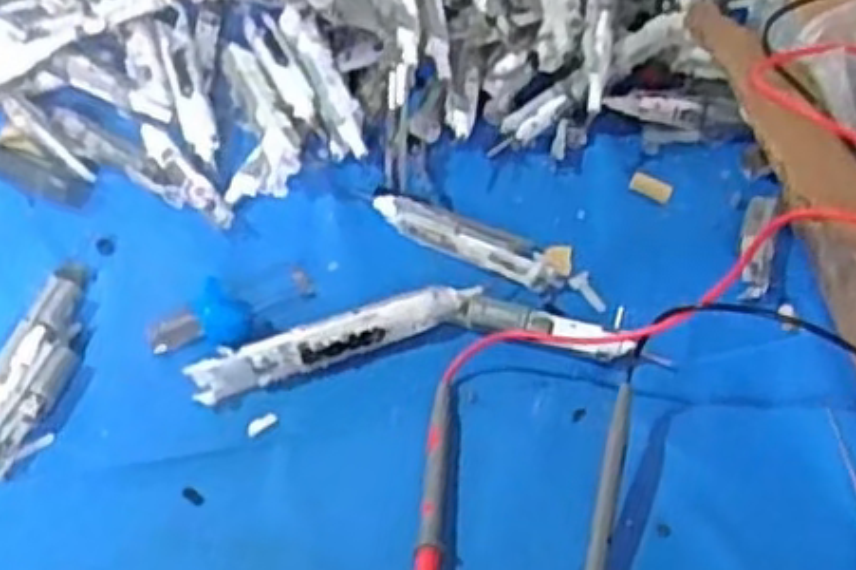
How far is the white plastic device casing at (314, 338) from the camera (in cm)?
60.9
